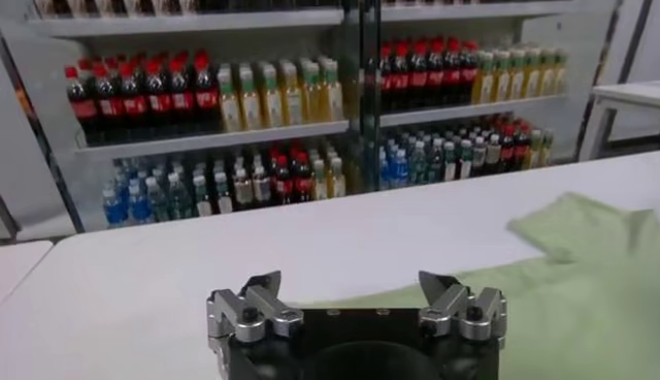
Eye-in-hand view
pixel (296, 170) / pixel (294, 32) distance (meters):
0.6
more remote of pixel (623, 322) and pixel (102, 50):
pixel (102, 50)
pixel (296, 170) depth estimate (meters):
1.3
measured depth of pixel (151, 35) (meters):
1.2
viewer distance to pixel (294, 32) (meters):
1.3
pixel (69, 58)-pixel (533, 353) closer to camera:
pixel (533, 353)
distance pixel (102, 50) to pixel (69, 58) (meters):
0.1
